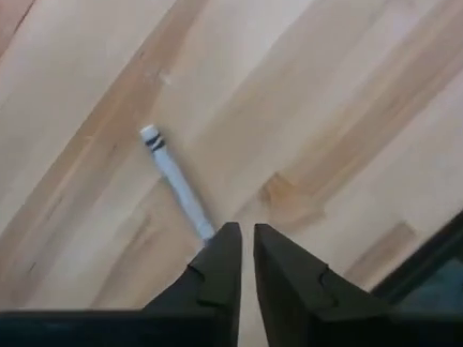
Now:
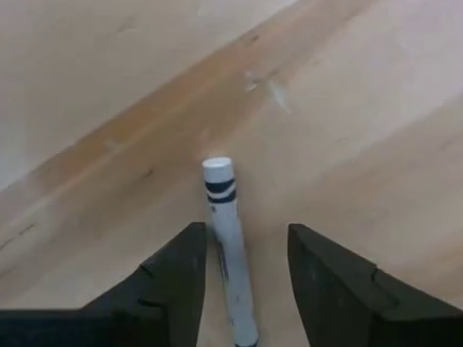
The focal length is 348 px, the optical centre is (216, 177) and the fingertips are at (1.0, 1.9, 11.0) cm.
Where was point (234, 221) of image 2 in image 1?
[168, 159]
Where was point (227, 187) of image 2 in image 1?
[156, 140]
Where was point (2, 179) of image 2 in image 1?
[38, 175]
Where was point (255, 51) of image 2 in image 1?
[145, 61]
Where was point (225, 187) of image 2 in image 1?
[155, 140]
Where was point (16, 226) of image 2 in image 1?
[54, 200]
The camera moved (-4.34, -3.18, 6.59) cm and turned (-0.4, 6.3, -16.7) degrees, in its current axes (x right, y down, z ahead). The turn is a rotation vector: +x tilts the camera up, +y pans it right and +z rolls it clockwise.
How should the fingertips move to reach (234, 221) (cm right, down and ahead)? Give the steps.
In image 1: (168, 159)
Lens distortion: small
With the camera's turn undone = (168, 159) rotated by (0.4, -6.3, 16.7) degrees = (137, 137)
Parallax in x = 137 - 234 = -97 px
Pixels from centre = 137 - 216 = -79 px
Depth = (focal length · move right - pixels from centre · move ahead) / parallax = (348 · (-4.34) - (-79) · 6.59) / (-97) = (-1510.32 - (-520.61)) / (-97) = -989.71 / (-97) = 10.2 cm
Right of the camera = (x - centre x) · depth / focal length = (234 - 216) · 10.2 / 348 = 0.5 cm
Down from the camera = (y - centre y) · depth / focal length = (221 - 177) · 10.2 / 348 = 1.3 cm
Offset = (right, down, depth) - fingertips = (0.5, 1.3, 10.2) - (1.0, 1.9, 11.0) = (-0.5, -0.6, -0.8) cm
If I closed now, would that point be between the fingertips? yes
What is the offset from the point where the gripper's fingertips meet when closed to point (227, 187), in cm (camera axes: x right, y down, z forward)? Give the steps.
In image 1: (156, 140)
Lens distortion: small
With the camera's turn undone = (156, 140) rotated by (0.4, -6.3, 16.7) degrees = (130, 115)
Parallax in x = 130 - 227 = -97 px
Pixels from centre = 130 - 216 = -86 px
Depth = (focal length · move right - pixels from centre · move ahead) / parallax = (348 · (-4.34) - (-86) · 6.59) / (-97) = (-1510.32 - (-566.74)) / (-97) = -943.58 / (-97) = 9.7 cm
Right of the camera = (x - centre x) · depth / focal length = (227 - 216) · 9.7 / 348 = 0.3 cm
Down from the camera = (y - centre y) · depth / focal length = (187 - 177) · 9.7 / 348 = 0.3 cm
Offset = (right, down, depth) - fingertips = (0.3, 0.3, 9.7) - (1.0, 1.9, 11.0) = (-0.7, -1.6, -1.3) cm
If I closed now, would that point be between the fingertips? no
